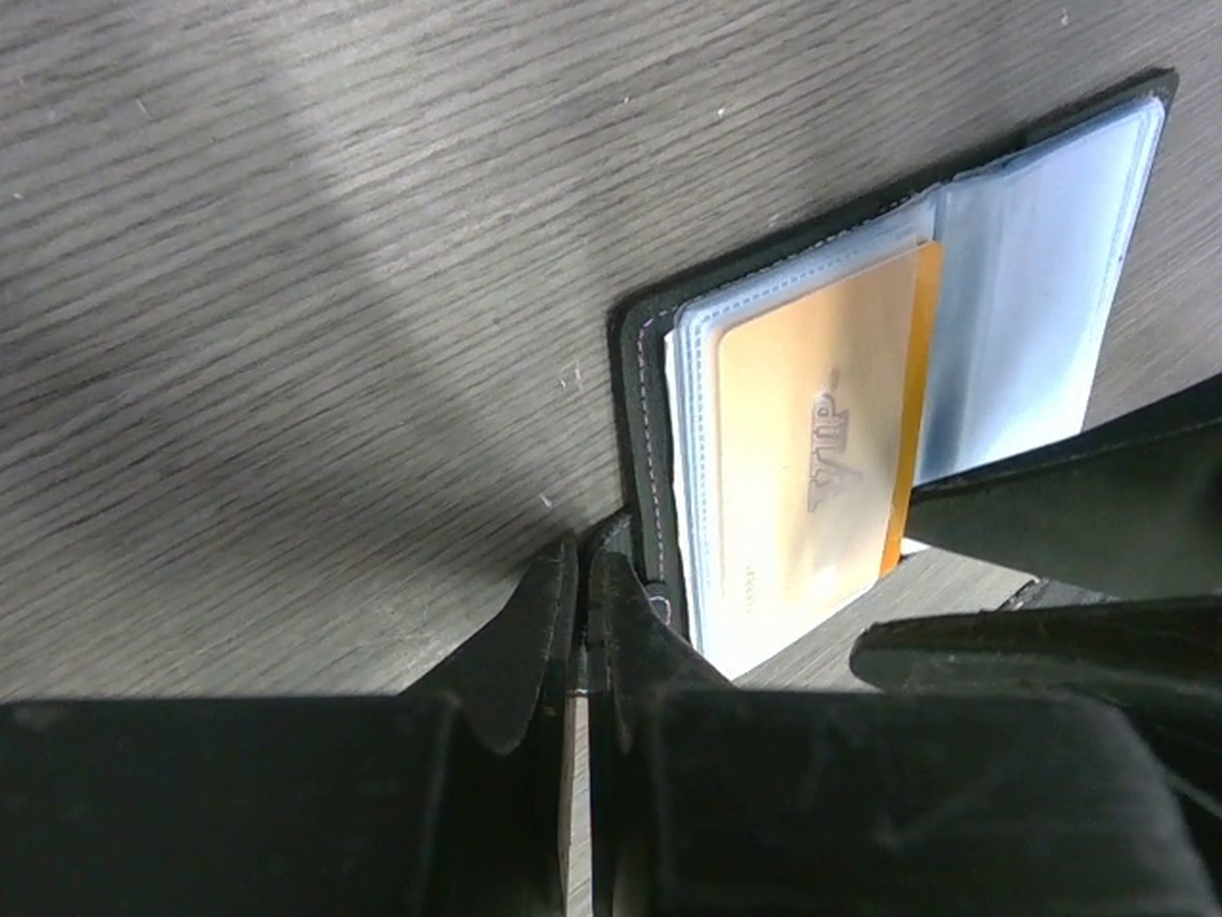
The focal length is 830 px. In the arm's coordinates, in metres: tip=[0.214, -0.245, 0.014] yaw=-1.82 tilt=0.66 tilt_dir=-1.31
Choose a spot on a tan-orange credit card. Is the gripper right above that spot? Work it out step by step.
Tan-orange credit card: pixel (825, 362)
Where the gripper would land: (564, 553)
Error right in the picture ≈ 0.050 m
Error up in the picture ≈ 0.030 m
Picture right, in the arm's axes = (cos(yaw), sin(yaw)) = (cos(-1.82), sin(-1.82)) = (-0.247, -0.969)
Picture up, in the arm's axes = (-sin(yaw), cos(yaw)) = (0.969, -0.247)
Move = error right × picture right + error up × picture up = 0.050 × (-0.247, -0.969) + 0.030 × (0.969, -0.247) = (0.017, -0.056) m
New position = tip + move = (0.214, -0.245) + (0.017, -0.056) = (0.231, -0.301) m
Distance to move = √(0.017² + (-0.056)²) = 0.059 m
Lined up (within 0.02 m)? 0.059 ≥ 0.02, so no
